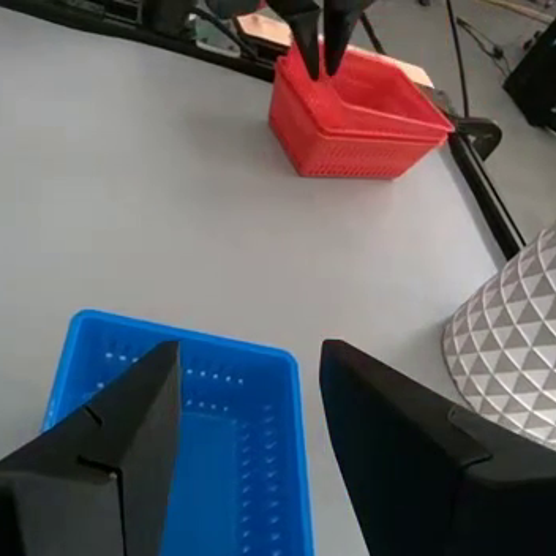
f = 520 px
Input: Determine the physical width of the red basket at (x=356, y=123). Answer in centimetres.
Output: 17.1
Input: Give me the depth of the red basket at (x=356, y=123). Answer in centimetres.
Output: 44.8
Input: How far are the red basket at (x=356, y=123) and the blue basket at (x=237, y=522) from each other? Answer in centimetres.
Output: 34.1
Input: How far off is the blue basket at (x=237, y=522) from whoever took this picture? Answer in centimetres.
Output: 25.4
